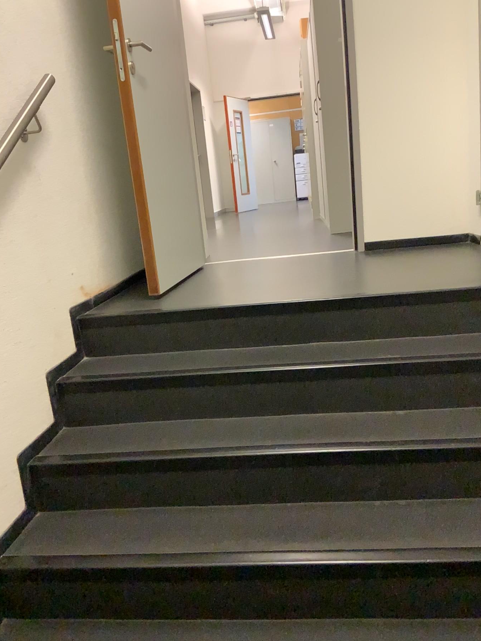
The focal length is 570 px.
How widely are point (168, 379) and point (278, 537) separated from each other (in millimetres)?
664

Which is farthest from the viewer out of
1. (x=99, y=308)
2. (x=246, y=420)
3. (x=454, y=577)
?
(x=99, y=308)

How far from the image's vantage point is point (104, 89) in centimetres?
262

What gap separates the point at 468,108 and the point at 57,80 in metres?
2.09

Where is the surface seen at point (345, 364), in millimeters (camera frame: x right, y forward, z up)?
(352, 1903, -146)

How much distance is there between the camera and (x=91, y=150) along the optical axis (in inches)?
97.6

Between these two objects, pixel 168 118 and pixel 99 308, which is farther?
pixel 168 118

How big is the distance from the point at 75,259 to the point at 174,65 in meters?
1.35

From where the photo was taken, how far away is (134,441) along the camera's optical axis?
1.85 meters

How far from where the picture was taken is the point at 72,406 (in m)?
2.00

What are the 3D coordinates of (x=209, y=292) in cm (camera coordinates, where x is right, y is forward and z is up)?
(-14, 248, 12)

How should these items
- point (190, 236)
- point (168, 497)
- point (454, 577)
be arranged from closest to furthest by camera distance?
point (454, 577)
point (168, 497)
point (190, 236)

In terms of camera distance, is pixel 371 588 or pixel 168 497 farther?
pixel 168 497

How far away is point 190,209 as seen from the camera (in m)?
3.02

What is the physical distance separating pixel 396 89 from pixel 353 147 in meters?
0.39

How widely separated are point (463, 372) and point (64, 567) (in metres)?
1.34

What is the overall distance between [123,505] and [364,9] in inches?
106

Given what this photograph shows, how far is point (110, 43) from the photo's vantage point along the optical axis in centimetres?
232

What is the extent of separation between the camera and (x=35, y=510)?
178cm

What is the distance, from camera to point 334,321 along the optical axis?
213 cm

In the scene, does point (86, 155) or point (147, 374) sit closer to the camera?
point (147, 374)

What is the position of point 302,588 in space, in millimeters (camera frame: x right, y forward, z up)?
(159, 1461, -685)

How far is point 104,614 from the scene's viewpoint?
5.02ft
